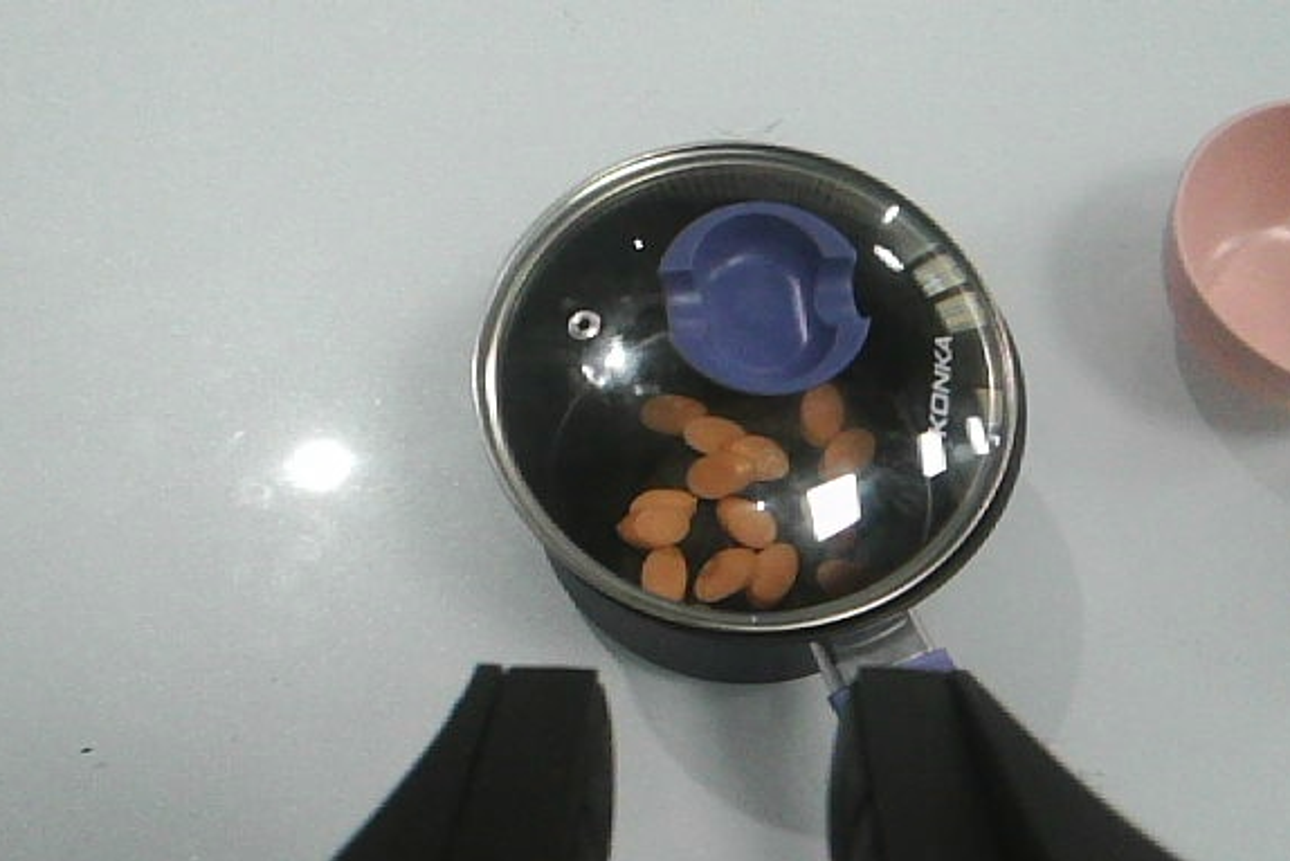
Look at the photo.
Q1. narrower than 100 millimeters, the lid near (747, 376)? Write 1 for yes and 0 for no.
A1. 0

